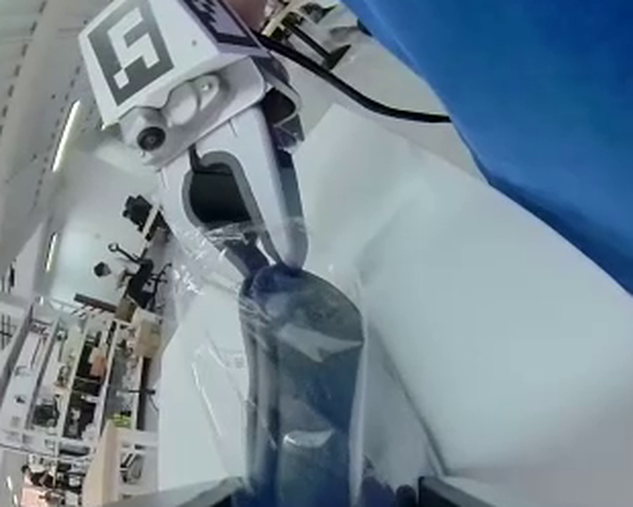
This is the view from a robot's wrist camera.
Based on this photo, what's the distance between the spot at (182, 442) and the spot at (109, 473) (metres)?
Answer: 1.0 m
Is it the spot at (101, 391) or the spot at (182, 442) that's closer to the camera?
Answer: The spot at (182, 442)
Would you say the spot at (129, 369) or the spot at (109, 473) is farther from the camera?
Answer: The spot at (129, 369)
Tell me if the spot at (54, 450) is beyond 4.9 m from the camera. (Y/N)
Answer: N
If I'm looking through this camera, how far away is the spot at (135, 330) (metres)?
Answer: 4.0 m
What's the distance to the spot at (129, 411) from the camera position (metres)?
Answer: 3.3 m
